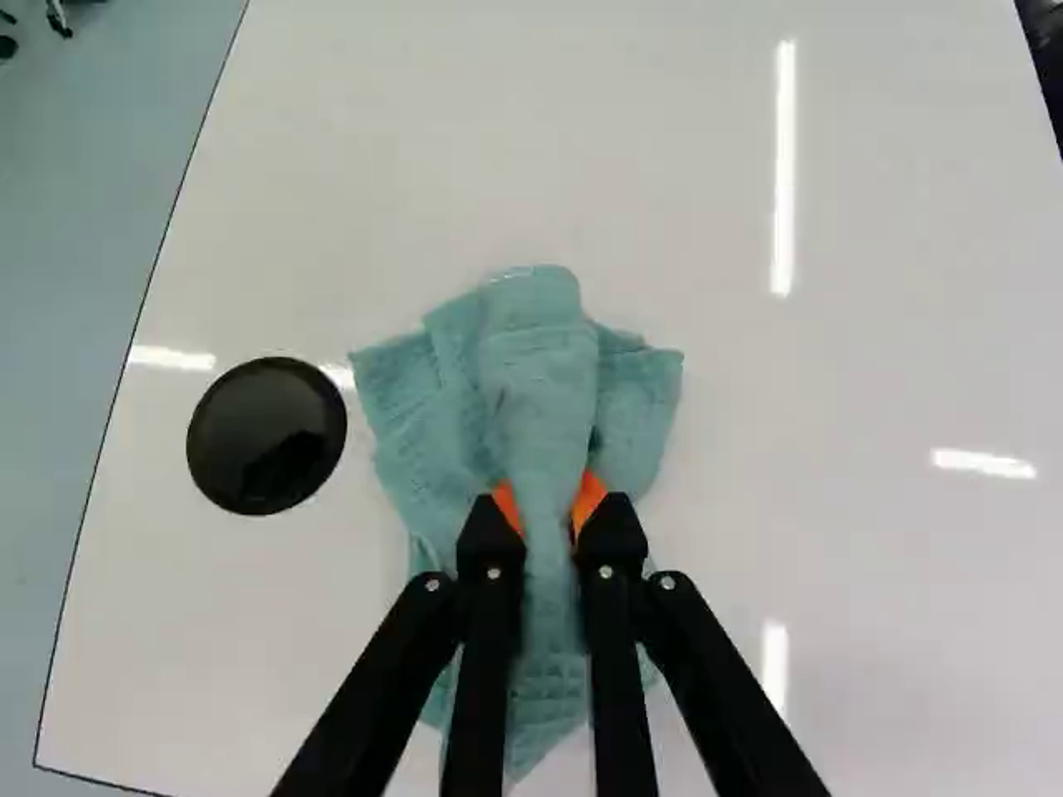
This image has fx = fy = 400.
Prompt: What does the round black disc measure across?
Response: Around 0.092 metres across.

